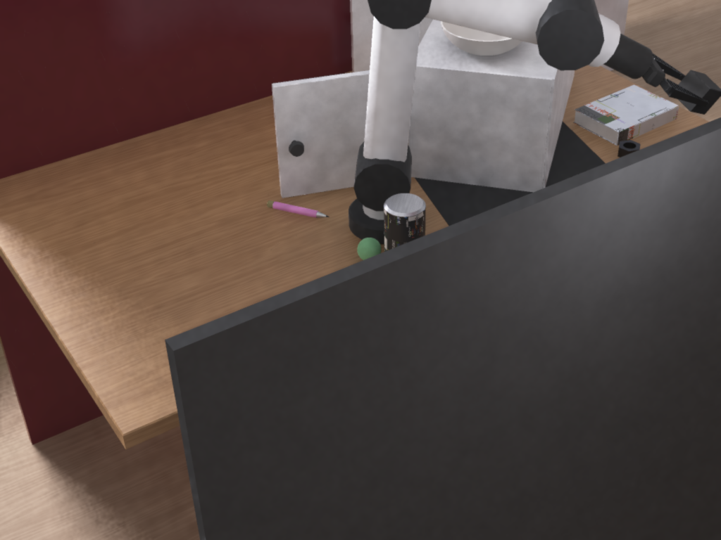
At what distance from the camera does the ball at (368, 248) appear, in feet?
5.7
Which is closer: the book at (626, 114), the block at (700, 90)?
block
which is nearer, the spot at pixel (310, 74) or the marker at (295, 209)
marker at (295, 209)
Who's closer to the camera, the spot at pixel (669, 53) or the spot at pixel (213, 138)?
spot at pixel (213, 138)
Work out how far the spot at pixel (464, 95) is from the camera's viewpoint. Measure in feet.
6.0
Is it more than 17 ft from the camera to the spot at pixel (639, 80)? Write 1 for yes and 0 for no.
0
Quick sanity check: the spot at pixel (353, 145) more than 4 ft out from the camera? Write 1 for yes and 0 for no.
1
